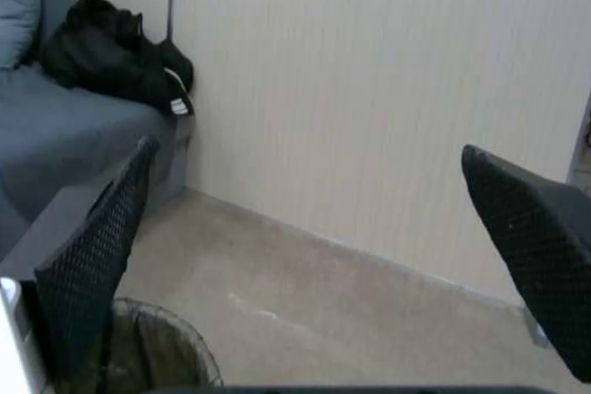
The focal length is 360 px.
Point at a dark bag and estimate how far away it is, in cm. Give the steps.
Pixel: (99, 51)
Edge pixels: (57, 29), (188, 91)
Size in pixels = sqrt((188 - 57)^2 + (91 - 29)^2) = 145 px
Physical size: about 47.0 cm
Depth = focal length * physical size / size in pixels = 360 * 47.0 / 145 = 116.7 cm
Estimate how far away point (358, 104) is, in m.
1.138
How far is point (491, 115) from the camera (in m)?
1.031
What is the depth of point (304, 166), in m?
1.227
